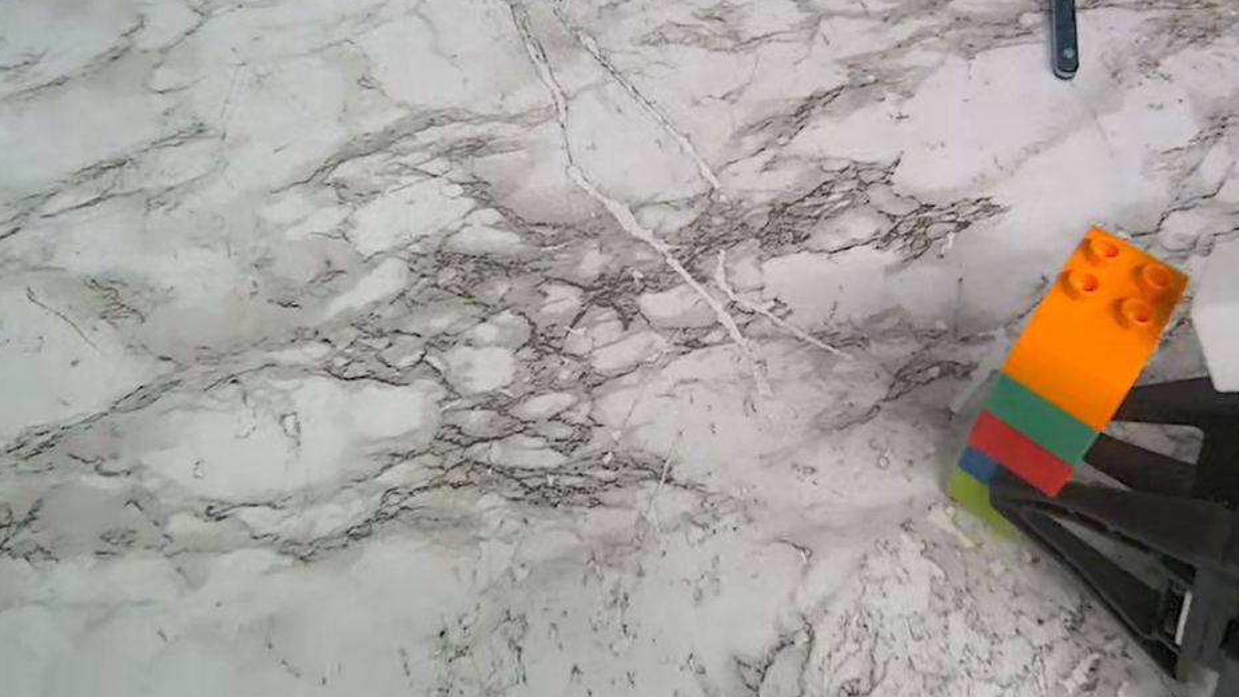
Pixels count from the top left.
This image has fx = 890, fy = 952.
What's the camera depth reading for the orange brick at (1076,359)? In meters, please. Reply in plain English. The orange brick at (1076,359) lies at roughly 0.255 meters from the camera.
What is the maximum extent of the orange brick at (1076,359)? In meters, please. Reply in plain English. At full length, the orange brick at (1076,359) measures close to 0.047 meters.
